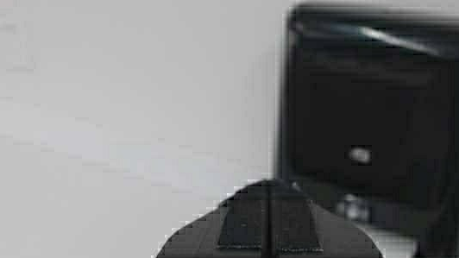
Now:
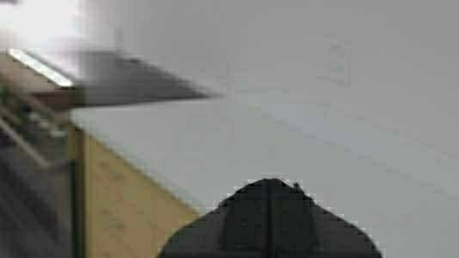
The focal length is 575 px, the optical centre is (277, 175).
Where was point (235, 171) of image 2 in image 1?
out of view
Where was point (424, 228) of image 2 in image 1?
[129, 236]
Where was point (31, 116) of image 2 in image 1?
out of view
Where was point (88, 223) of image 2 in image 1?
out of view
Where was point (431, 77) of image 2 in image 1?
[120, 56]
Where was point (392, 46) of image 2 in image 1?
[71, 24]
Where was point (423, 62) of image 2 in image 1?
[107, 40]
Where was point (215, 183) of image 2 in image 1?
out of view
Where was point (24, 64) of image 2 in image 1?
out of view
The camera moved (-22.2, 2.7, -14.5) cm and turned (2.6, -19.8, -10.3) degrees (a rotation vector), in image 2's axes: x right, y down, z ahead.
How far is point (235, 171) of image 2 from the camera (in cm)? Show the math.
In image 1: out of view, so can't triangulate
Depth ~ 133.7 cm
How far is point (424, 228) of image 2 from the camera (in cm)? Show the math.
In image 1: (129, 236)
Lens distortion: small
Corrected for the turn = (129, 236) rotated by (-2.6, 19.8, 10.3) degrees = (319, 251)
Shift in x = 319 - 424 = -105 px
Pixels from centre = 319 - 277 = 42 px
Depth = (focal length * move right - pixels from centre * move ahead) / shift = (575 * (-22.2) - 42 * (-14.5)) / (-105) = (-12765 - (-609)) / (-105) = -12156 / (-105) = 115.8 cm
